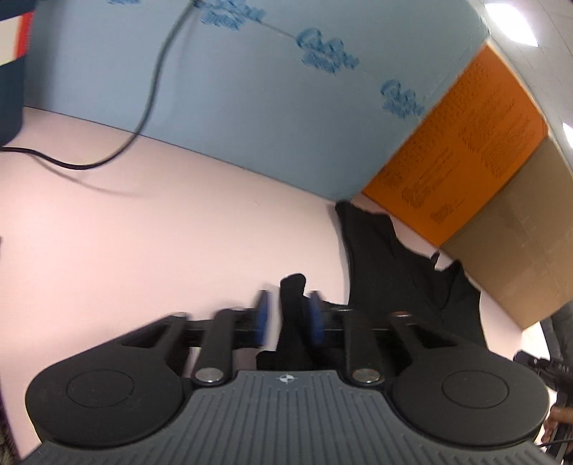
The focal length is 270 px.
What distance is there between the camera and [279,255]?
0.716 ft

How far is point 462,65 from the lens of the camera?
17.6 cm

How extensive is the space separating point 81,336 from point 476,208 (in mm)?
485

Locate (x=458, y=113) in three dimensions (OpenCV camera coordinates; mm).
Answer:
(223, -163, 270)

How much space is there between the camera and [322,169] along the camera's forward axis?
0.280 metres

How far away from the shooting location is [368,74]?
19.4cm

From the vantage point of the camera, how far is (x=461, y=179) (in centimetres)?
32.7

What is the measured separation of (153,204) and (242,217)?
0.076 metres

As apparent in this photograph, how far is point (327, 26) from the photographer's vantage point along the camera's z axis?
0.158 meters

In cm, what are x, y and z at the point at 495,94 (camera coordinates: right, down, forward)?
(27.3, -18.9, 23.3)

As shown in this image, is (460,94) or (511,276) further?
(511,276)

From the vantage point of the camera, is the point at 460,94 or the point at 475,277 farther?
the point at 475,277

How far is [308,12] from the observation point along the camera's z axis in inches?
5.84

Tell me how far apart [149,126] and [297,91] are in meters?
0.144

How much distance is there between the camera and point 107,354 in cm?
6.0

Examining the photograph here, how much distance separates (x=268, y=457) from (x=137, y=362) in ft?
0.146

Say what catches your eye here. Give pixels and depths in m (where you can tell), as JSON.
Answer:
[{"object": "blue printed box", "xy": [251, 89], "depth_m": 0.202}, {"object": "pale pink table", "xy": [143, 233], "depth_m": 0.166}, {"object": "dark cable", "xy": [150, 100]}, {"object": "black garment", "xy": [394, 272], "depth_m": 0.265}]

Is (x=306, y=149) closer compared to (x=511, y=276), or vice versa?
(x=306, y=149)
